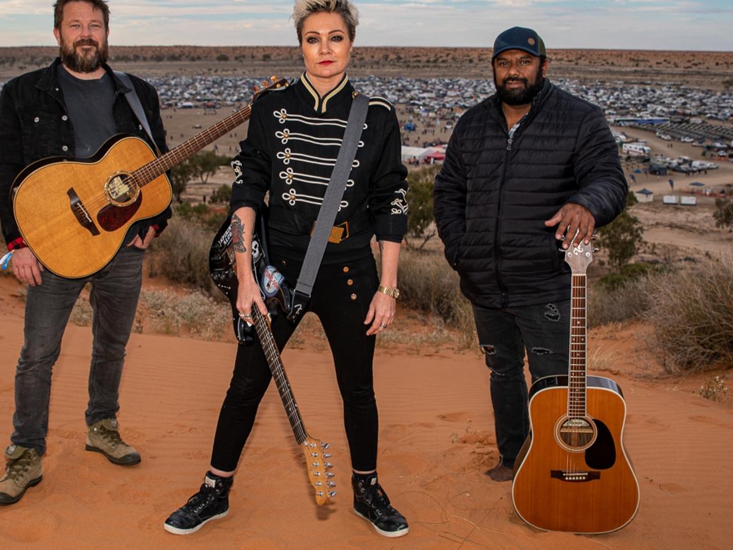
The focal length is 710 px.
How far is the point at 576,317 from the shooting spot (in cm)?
336

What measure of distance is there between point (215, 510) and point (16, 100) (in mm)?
2241

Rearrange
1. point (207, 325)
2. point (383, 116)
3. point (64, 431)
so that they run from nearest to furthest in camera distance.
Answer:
point (383, 116) → point (64, 431) → point (207, 325)

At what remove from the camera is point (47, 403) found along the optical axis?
12.2 ft

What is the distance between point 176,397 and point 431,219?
65.5 ft

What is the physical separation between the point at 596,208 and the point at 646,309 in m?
7.46

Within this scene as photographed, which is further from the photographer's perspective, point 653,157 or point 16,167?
point 653,157

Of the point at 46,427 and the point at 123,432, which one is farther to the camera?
the point at 123,432

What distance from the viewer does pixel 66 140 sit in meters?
3.55

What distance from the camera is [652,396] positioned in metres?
6.18

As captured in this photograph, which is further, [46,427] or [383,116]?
[46,427]

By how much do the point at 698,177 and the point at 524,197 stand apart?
48.2 meters

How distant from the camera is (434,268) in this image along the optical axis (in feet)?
40.6

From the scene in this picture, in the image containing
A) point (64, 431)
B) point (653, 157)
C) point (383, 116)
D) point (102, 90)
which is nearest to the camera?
point (383, 116)

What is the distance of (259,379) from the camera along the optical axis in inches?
128

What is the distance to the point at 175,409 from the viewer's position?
17.5ft

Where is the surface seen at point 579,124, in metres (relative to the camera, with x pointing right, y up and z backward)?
(1.05, 0.75, -3.52)

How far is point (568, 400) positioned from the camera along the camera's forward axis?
3436 millimetres

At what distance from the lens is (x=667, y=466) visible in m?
4.47

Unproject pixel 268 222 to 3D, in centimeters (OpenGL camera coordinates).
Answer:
(-44, 24, -322)

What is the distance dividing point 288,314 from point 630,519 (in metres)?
1.89

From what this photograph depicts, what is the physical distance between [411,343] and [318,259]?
5.87 meters

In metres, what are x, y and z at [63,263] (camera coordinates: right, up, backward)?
(-1.50, 0.06, -3.50)
